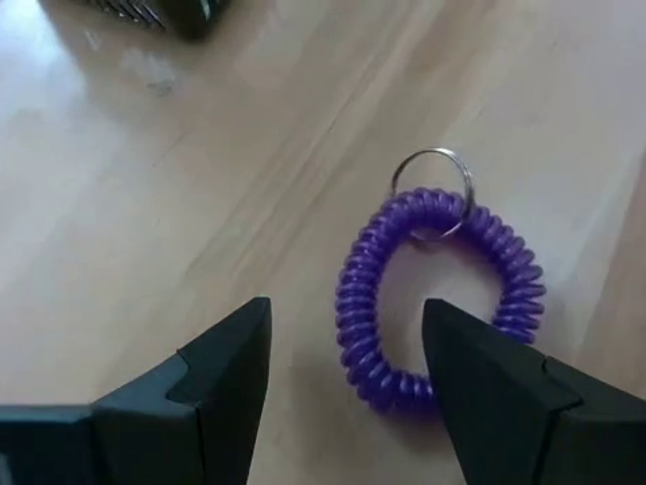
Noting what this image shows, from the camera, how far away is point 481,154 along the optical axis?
121 mm

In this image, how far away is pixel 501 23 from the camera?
0.13 meters

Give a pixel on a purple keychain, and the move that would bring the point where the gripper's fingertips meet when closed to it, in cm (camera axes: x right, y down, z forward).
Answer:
(361, 299), offset (0.0, -0.7, -0.5)

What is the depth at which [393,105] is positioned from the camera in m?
0.13

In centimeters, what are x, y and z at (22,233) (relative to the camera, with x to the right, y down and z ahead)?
(-9.1, -0.3, 13.0)

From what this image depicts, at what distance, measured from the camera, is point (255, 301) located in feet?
0.34

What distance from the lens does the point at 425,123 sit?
0.412 feet

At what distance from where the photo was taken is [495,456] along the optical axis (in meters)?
0.07

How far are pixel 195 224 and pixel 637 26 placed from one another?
0.14 metres

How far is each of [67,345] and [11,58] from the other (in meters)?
0.11

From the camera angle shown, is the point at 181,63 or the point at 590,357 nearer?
the point at 590,357

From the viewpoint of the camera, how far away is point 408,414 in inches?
4.03

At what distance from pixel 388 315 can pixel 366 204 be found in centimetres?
3.1

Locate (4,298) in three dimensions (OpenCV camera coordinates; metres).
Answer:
(-0.093, 0.016, 0.124)

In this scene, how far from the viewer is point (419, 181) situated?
0.395 feet

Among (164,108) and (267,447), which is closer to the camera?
(267,447)

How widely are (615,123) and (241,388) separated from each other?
4.67 inches
